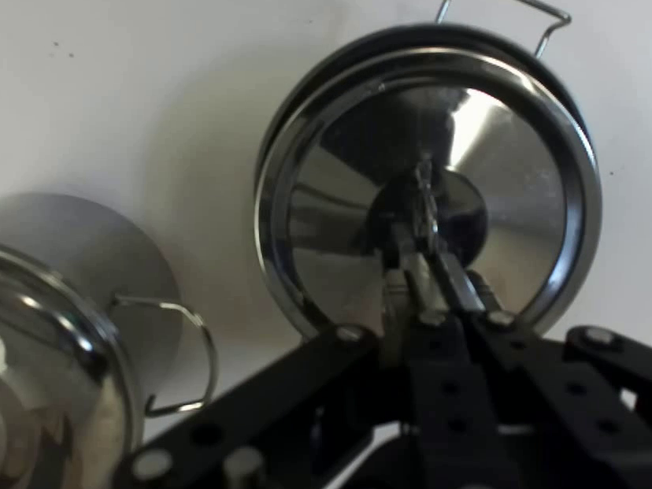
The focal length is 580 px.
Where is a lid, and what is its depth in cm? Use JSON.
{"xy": [428, 95], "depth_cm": 16.5}
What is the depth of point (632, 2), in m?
0.19
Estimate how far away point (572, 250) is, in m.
0.18
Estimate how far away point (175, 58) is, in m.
0.20
